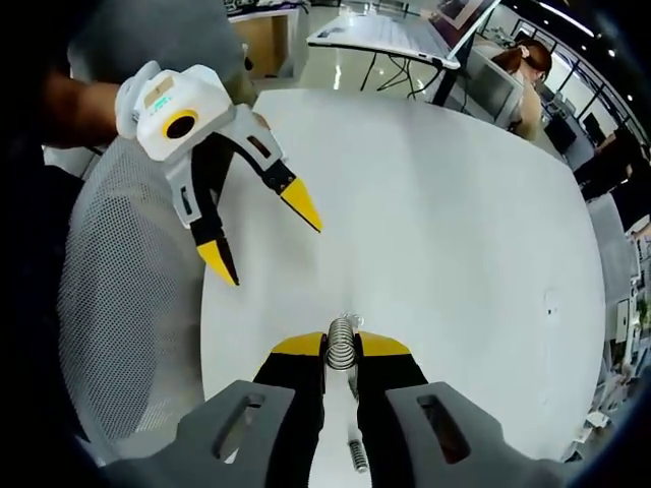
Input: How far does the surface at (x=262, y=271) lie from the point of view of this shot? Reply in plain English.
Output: The surface at (x=262, y=271) sits 0.243 metres from the camera.
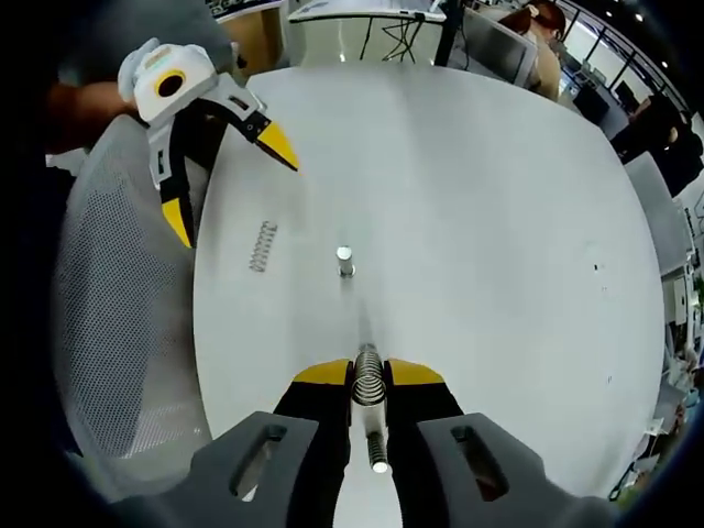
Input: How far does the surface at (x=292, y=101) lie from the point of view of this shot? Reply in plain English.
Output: The surface at (x=292, y=101) sits 0.310 metres from the camera.
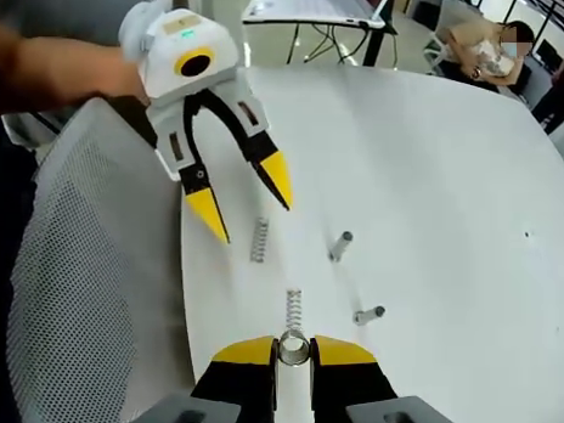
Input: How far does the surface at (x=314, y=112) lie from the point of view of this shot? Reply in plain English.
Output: The surface at (x=314, y=112) sits 0.435 metres from the camera.
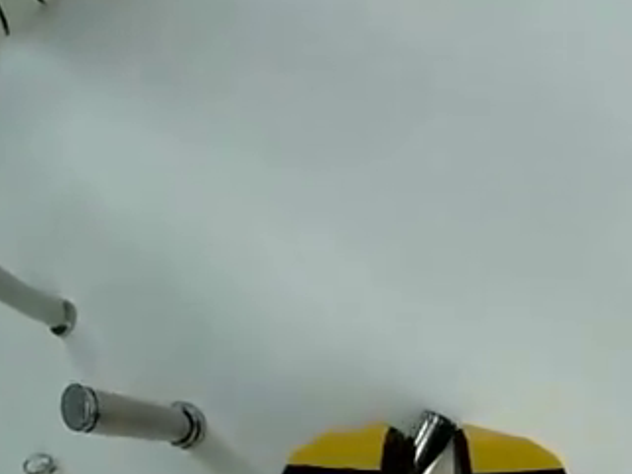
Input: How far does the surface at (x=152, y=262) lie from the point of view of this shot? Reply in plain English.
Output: The surface at (x=152, y=262) sits 0.166 metres from the camera.
